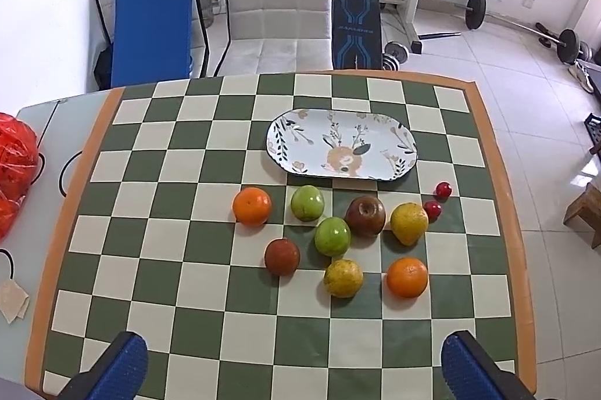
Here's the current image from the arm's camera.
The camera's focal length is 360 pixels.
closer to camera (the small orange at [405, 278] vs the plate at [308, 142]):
small orange
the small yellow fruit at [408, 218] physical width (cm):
6.1
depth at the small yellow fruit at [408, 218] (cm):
54.1
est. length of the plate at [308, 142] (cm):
27.9
